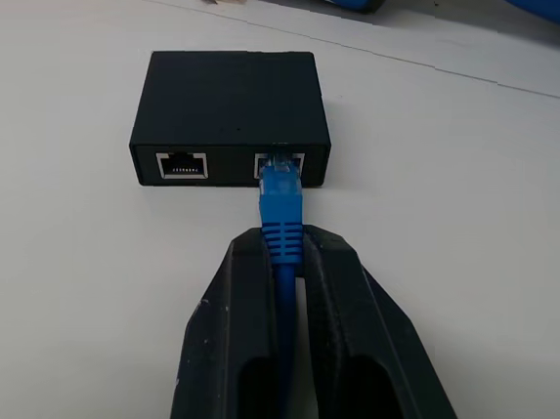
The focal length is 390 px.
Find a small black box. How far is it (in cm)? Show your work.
Position in the image: (229, 107)
Opposite edges: (135, 119), (325, 119)
Span in the image = 325 − 135 = 190 px
Physical span ≈ 5.4 cm
Depth = focal length × physical span ÷ span in the image = 390 × 5.4 ÷ 190 = 11.1 cm
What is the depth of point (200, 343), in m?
0.063
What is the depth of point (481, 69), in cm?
17.4
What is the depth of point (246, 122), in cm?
10.7
